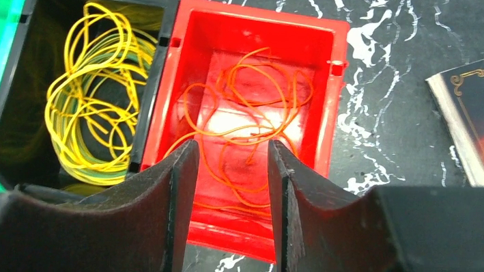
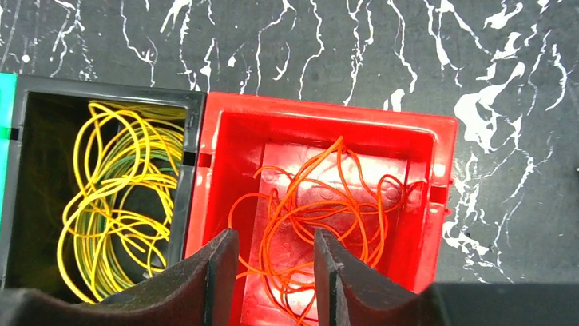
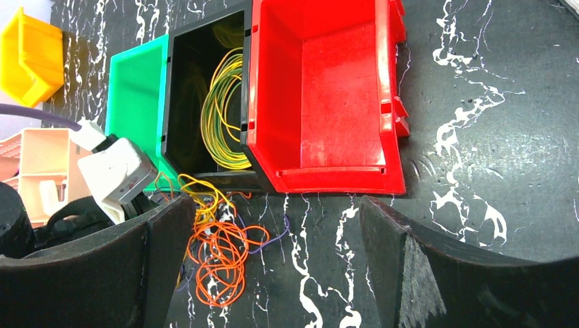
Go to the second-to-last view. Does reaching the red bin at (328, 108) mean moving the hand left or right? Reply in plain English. To bring the tool in line with the red bin at (328, 108), nudge it right.
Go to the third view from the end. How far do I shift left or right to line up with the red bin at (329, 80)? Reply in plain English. Relative to the jaws, the side-to-side position of the red bin at (329, 80) is 6 centimeters right.
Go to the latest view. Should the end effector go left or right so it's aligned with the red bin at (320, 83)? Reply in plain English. Relative to the gripper, the red bin at (320, 83) is on the right.
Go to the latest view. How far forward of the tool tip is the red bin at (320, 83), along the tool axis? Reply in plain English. Looking down the gripper's axis, the fingertips are behind the red bin at (320, 83) by 18 centimeters.
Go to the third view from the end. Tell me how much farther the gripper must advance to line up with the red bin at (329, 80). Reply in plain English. The remaining forward travel before the fingers are even with the red bin at (329, 80) is 6 centimeters.
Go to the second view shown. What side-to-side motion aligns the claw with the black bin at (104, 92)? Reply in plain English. The TCP must translate sideways to align with the black bin at (104, 92), by 9 centimeters left.
